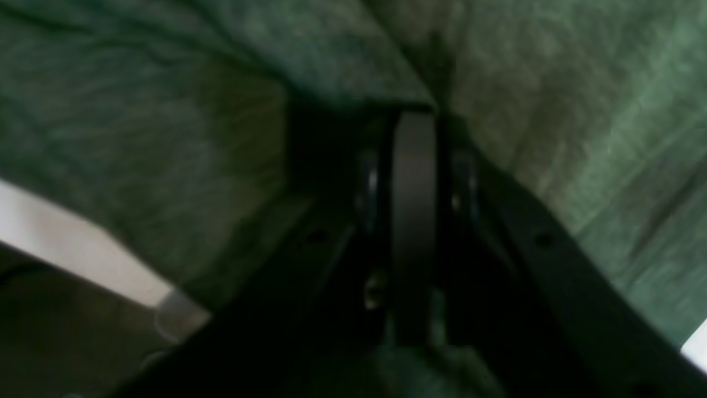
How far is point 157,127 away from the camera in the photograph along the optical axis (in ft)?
0.391

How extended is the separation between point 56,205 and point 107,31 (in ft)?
0.182

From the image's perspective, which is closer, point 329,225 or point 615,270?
point 329,225

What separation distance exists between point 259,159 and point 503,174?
0.054 metres

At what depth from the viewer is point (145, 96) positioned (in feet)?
0.386

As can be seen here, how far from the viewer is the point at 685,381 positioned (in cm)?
5.3

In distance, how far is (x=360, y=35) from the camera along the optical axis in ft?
0.335

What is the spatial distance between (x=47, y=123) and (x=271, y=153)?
0.149ft

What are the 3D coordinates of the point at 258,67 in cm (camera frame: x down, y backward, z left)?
(-2.7, -11.1, 1.9)

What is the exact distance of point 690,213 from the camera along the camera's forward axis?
0.117 meters

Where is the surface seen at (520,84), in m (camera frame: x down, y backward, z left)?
(-0.023, -0.102, -0.033)

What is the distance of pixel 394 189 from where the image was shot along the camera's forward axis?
0.303 feet

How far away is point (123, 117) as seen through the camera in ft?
0.390

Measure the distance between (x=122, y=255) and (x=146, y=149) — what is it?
0.149 ft

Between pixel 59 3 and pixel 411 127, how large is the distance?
7.3cm

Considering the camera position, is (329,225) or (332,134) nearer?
(329,225)

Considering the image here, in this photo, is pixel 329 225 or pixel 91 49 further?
pixel 91 49

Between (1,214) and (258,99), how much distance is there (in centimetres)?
8.6

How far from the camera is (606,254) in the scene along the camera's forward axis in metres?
0.125

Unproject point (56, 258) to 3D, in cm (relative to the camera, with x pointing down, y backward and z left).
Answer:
(1.6, -15.8, 8.0)

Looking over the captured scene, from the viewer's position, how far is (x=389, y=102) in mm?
107
